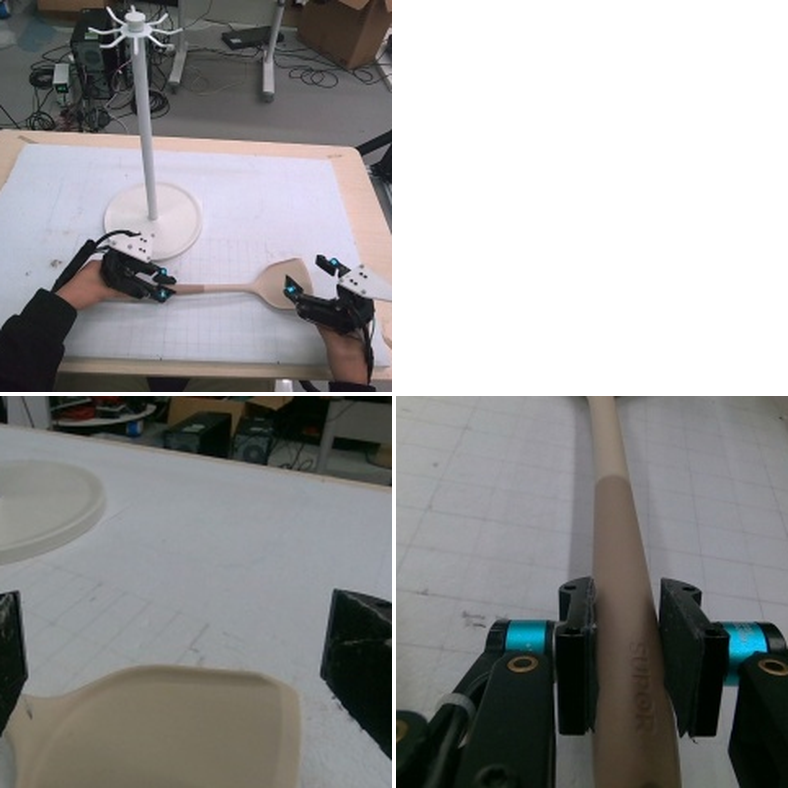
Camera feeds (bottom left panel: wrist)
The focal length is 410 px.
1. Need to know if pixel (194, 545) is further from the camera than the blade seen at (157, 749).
Yes.
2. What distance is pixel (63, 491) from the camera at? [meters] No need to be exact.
Looks like 0.36m.
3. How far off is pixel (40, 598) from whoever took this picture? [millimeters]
247mm, roughly.
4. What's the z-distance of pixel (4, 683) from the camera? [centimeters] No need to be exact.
Approximately 8cm.
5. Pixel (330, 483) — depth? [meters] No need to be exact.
Close to 0.43m.
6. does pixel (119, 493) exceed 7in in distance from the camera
Yes.
